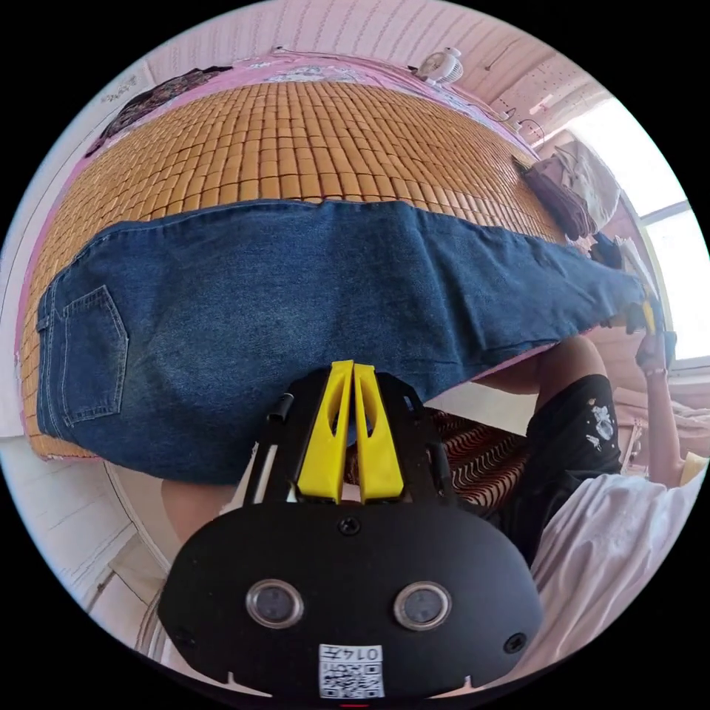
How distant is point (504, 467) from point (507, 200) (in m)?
0.587

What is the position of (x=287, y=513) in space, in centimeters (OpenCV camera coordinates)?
(-2.0, 4.2, 4.7)

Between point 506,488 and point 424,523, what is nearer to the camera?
point 424,523

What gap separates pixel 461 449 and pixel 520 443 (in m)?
0.132

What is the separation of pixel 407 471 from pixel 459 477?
0.357m

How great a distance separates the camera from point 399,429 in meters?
0.081

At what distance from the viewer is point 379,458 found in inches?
2.75

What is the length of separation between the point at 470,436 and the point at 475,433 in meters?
0.018

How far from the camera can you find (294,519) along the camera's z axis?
0.150 ft

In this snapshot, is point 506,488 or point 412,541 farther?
point 506,488

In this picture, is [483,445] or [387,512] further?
[483,445]

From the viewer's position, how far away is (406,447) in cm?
7.3

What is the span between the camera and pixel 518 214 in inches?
12.98

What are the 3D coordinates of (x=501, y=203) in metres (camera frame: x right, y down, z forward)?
(0.318, -0.356, 0.317)

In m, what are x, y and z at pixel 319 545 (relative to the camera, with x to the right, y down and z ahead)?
(-0.010, 0.047, 0.040)

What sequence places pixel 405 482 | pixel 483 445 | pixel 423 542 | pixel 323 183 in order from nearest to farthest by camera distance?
pixel 423 542
pixel 405 482
pixel 323 183
pixel 483 445

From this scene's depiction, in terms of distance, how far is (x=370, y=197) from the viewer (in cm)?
22.7

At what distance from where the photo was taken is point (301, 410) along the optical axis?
0.087 meters

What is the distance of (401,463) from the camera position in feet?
0.222

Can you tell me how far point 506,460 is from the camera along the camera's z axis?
12.48 inches

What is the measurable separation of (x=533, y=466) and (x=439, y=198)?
495 millimetres

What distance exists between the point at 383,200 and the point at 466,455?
1.583ft

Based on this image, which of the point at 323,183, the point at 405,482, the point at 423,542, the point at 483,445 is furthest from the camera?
the point at 483,445
